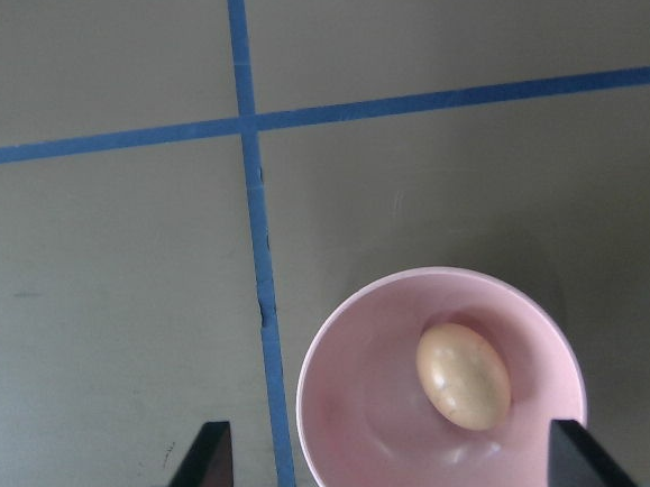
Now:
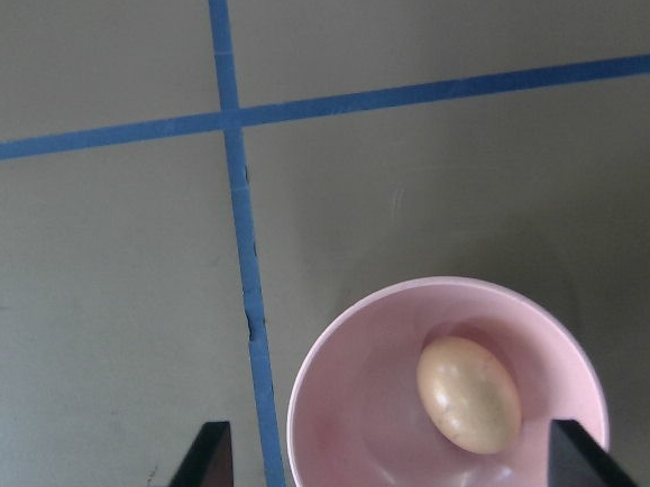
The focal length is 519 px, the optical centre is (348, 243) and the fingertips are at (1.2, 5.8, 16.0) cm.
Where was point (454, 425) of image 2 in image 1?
[449, 403]
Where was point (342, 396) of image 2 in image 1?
[347, 377]
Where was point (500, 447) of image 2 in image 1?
[490, 423]
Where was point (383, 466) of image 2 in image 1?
[384, 442]
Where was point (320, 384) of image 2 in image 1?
[326, 367]
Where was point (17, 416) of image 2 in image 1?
[46, 394]
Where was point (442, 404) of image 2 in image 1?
[439, 384]
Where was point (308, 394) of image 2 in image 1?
[314, 376]
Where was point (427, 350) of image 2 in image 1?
[425, 335]
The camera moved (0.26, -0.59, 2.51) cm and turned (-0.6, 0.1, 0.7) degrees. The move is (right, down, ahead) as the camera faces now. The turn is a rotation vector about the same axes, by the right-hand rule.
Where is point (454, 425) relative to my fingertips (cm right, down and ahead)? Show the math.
Same point in image 1: (449, 403)
Lens distortion: small
Corrected for the turn = (449, 403) rotated by (0.6, -0.1, -0.7) degrees = (450, 396)
Parallax in y = 396 - 425 = -29 px
Pixels from centre = 396 - 243 = 153 px
Depth = (focal length × move down - pixels from centre × move ahead) / parallax = (519 × (-0.59) - 153 × 2.51) / (-29) = (-306.21 - 384.03) / (-29) = -690.24 / (-29) = 23.8 cm
Right of the camera = (x - centre x) × depth / focal length = (454 - 348) × 23.8 / 519 = 4.9 cm
Down from the camera = (y - centre y) × depth / focal length = (425 - 243) × 23.8 / 519 = 8.3 cm
From the fingertips = (right, down, depth) - fingertips = (4.9, 8.3, 23.8) - (1.2, 5.8, 16.0) = (3.7, 2.5, 7.8) cm
Between the fingers? no
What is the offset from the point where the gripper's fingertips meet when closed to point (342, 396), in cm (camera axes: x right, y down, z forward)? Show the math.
Same point in image 1: (347, 377)
Lens distortion: small
Corrected for the turn = (347, 377) rotated by (0.6, -0.1, -0.7) degrees = (348, 371)
Parallax in y = 371 - 396 = -25 px
Pixels from centre = 371 - 243 = 128 px
Depth = (focal length × move down - pixels from centre × move ahead) / parallax = (519 × (-0.59) - 128 × 2.51) / (-25) = (-306.21 - 321.28) / (-25) = -627.49 / (-25) = 25.1 cm
Right of the camera = (x - centre x) × depth / focal length = (342 - 348) × 25.1 / 519 = -0.3 cm
Down from the camera = (y - centre y) × depth / focal length = (396 - 243) × 25.1 / 519 = 7.4 cm
From the fingertips = (right, down, depth) - fingertips = (-0.3, 7.4, 25.1) - (1.2, 5.8, 16.0) = (-1.5, 1.6, 9.1) cm
Between the fingers? no
